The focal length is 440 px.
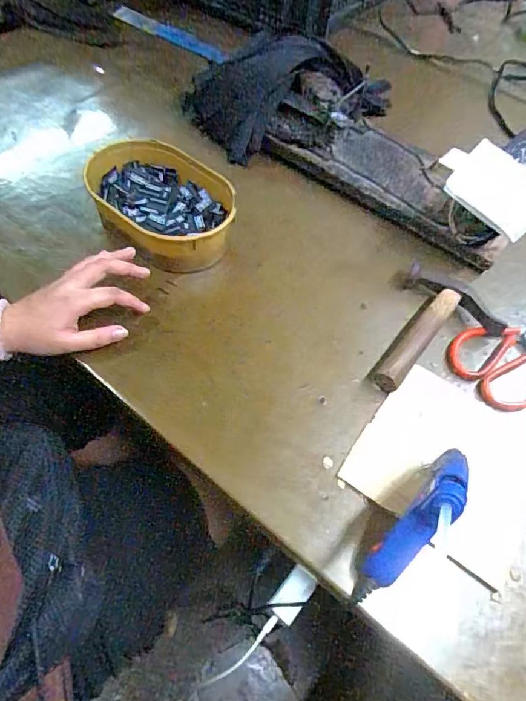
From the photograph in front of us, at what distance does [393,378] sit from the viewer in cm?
44.9

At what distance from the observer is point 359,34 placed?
2.970ft

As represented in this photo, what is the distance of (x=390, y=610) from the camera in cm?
34.7

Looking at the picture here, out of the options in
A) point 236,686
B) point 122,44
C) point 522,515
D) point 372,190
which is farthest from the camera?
point 236,686

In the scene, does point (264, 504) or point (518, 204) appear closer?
point (264, 504)

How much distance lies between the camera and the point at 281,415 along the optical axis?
434 mm

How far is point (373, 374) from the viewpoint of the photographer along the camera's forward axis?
1.494 feet

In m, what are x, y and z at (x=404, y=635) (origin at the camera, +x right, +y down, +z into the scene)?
(0.110, 0.223, 0.340)

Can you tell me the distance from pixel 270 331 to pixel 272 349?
0.02 metres

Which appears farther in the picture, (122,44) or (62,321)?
(122,44)

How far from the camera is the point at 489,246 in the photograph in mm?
549

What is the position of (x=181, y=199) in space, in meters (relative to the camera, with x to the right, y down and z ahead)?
(-0.099, -0.184, 0.543)

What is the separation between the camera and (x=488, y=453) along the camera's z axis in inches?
17.05

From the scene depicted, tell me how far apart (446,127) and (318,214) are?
0.56 metres

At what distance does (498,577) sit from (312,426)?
0.654 feet

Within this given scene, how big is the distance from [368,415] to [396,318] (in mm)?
136

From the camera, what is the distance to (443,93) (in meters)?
0.91

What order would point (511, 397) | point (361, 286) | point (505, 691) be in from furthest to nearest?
point (361, 286)
point (511, 397)
point (505, 691)

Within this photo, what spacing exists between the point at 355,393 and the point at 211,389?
149 mm

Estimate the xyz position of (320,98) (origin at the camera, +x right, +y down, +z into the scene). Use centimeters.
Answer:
(7.6, -33.7, 61.0)

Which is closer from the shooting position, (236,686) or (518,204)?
(518,204)

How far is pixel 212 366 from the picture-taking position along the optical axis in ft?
1.51

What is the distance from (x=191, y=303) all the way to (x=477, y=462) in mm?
338
